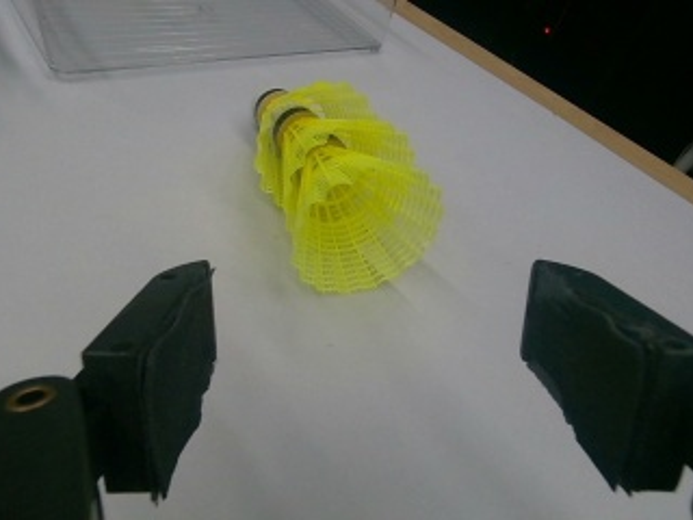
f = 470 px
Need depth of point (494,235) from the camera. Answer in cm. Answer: Roughly 26.6 cm
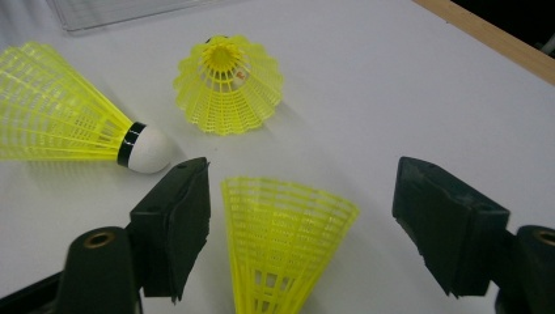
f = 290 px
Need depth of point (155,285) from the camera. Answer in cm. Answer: Roughly 6.8 cm
